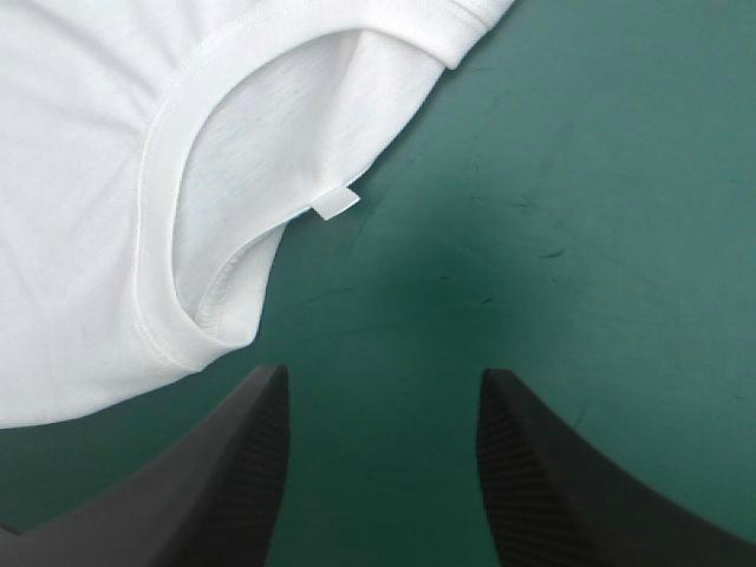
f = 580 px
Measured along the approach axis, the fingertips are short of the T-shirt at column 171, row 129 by 14.5cm.
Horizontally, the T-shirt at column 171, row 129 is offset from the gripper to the left.
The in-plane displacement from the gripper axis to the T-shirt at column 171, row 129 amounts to 8.8cm to the left and 3.6cm up.
